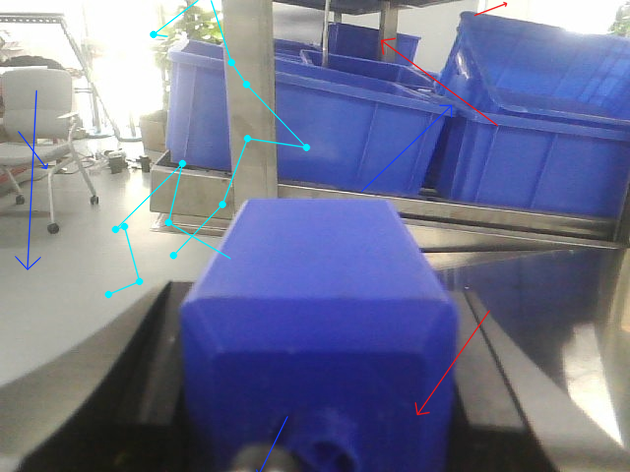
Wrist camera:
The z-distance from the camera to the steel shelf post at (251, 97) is 63.0 centimeters.
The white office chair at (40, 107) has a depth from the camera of 272.3 centimeters.
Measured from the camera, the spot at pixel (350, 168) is 82.1 centimeters away.
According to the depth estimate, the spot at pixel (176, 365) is 8.7 centimeters from the camera.
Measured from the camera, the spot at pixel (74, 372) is 7.6 centimeters away.
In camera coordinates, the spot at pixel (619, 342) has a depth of 53.8 centimeters.
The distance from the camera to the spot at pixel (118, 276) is 206.4 centimeters.
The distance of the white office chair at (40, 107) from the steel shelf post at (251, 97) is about 255.8 centimeters.
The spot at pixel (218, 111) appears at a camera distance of 72.2 centimeters.
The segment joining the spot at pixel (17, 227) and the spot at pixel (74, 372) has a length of 290.0 centimeters.
